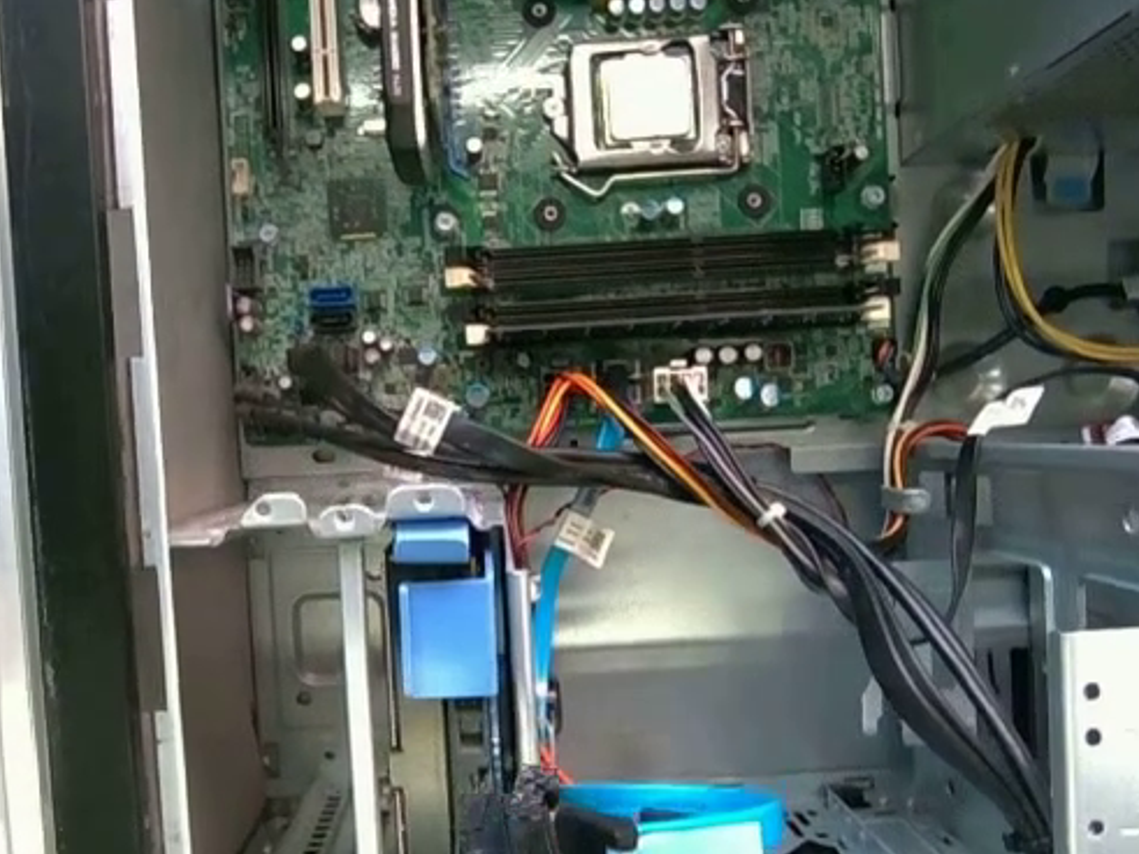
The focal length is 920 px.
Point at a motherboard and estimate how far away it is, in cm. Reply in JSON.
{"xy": [543, 140], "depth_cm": 34.4}
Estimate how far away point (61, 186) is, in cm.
19.0
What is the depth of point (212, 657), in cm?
30.7
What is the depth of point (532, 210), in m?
0.34
